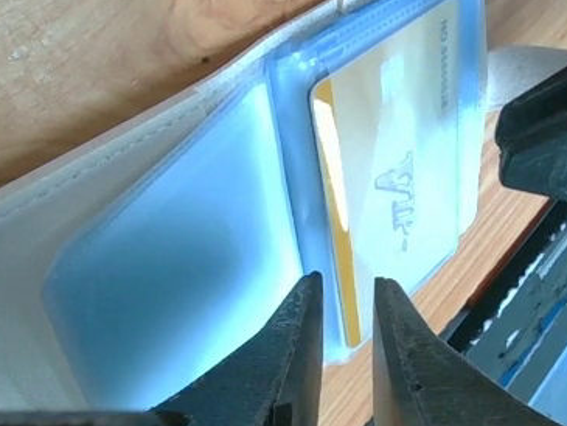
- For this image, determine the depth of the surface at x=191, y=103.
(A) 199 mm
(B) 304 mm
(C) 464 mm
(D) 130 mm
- (D) 130 mm
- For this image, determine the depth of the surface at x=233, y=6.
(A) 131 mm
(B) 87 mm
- (A) 131 mm
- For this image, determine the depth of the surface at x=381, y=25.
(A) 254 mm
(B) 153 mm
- (B) 153 mm
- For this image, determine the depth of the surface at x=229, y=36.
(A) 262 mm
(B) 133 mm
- (B) 133 mm
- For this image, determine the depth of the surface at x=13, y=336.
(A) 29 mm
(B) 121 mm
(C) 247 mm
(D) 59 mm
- (B) 121 mm
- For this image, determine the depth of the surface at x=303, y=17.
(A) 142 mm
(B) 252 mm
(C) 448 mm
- (A) 142 mm
